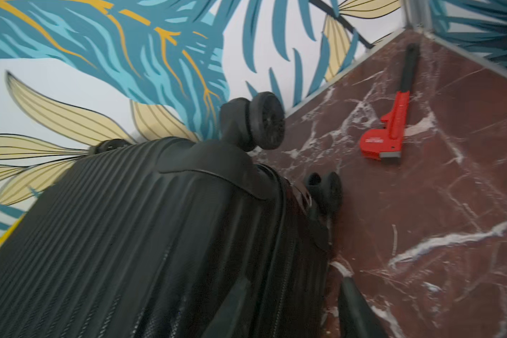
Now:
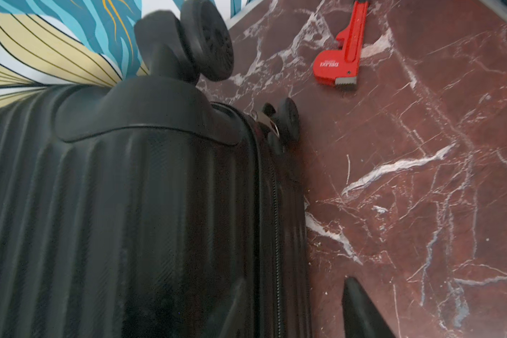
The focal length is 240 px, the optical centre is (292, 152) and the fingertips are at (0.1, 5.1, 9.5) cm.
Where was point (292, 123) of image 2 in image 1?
[332, 192]
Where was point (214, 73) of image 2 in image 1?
[264, 145]
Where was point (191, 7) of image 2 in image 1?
[258, 99]
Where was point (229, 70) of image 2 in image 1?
[276, 142]
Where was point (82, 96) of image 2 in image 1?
[178, 146]
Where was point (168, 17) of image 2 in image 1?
[241, 102]
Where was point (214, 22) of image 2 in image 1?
[273, 109]
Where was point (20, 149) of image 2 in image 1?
[135, 172]
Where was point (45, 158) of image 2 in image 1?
[145, 180]
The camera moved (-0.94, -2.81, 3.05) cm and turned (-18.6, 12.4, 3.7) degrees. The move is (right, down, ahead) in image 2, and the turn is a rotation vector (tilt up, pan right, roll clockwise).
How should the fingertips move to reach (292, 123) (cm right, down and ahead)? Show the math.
Match in image 1: (332, 192)
Lens distortion: small, but non-square pixels can throw off triangulation
Depth by eye ≈ 29.5 cm
Right of the camera ≈ 0.0 cm
Down from the camera ≈ -3.4 cm
From the fingertips = (right, down, depth) - fingertips = (0.0, -3.4, 29.5) - (0.1, 5.1, 9.5) = (-0.1, -8.5, 20.0) cm
Between the fingers? no
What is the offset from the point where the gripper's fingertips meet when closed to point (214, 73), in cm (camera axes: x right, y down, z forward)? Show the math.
Match in image 1: (264, 145)
Lens distortion: small, but non-square pixels can throw off triangulation
Depth by eye ≈ 16.4 cm
Right of the camera ≈ -5.4 cm
Down from the camera ≈ -5.0 cm
From the fingertips = (right, down, depth) - fingertips = (-5.4, -5.0, 16.4) - (0.1, 5.1, 9.5) = (-5.5, -10.1, 6.9) cm
Between the fingers? no
